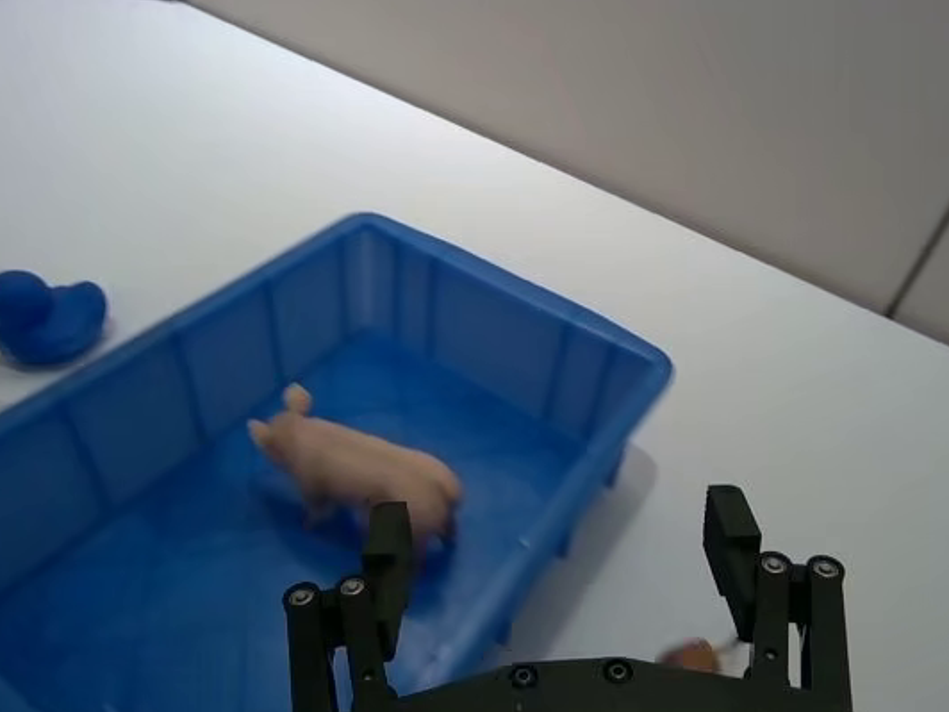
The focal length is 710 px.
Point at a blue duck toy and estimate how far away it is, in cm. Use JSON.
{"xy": [40, 314], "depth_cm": 32.8}
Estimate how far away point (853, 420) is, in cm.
39.9
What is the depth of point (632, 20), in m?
0.488
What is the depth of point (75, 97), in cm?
54.5
